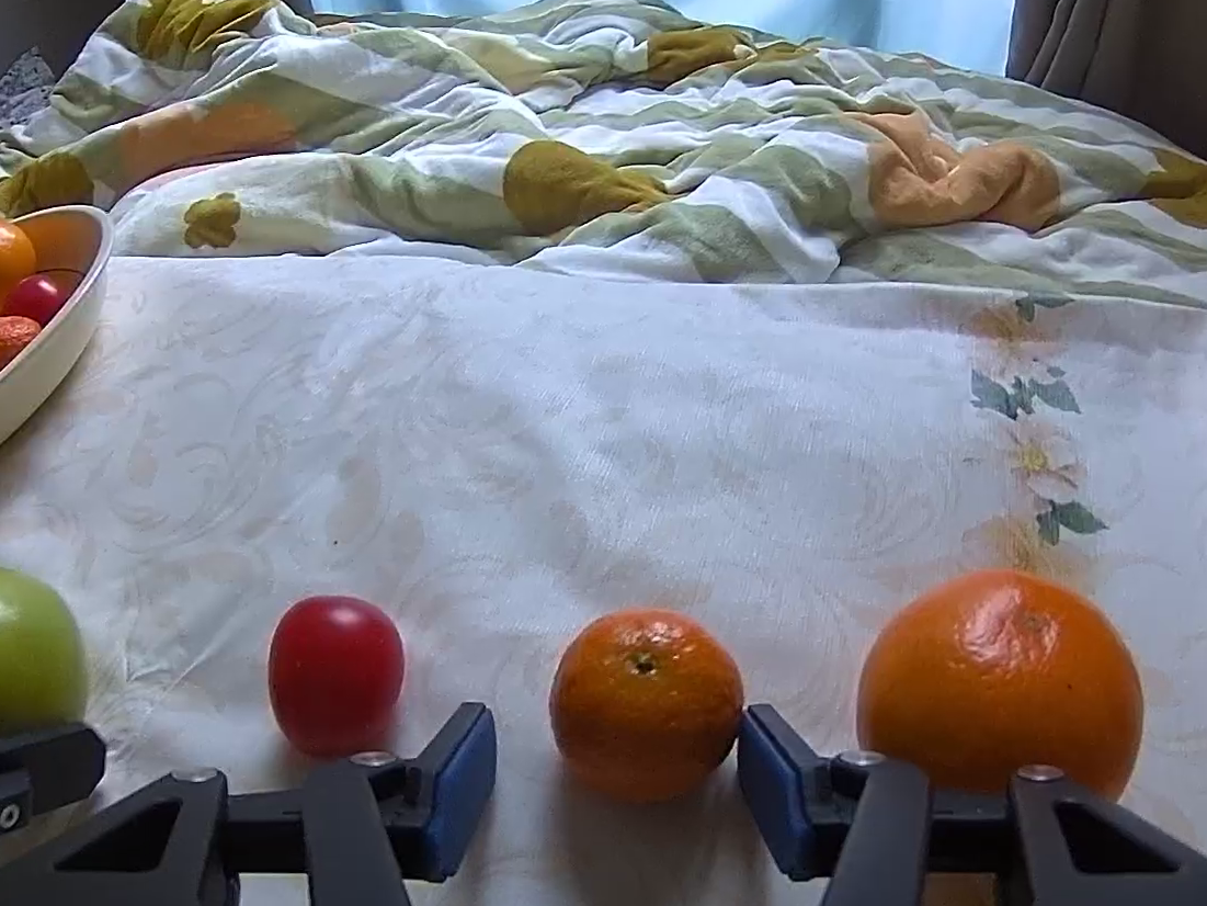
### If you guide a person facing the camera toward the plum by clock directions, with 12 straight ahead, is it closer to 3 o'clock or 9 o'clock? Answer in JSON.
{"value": "3 o'clock"}

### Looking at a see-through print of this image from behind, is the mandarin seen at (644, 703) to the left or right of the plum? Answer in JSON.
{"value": "left"}

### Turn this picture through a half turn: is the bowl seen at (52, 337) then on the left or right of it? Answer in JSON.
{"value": "right"}

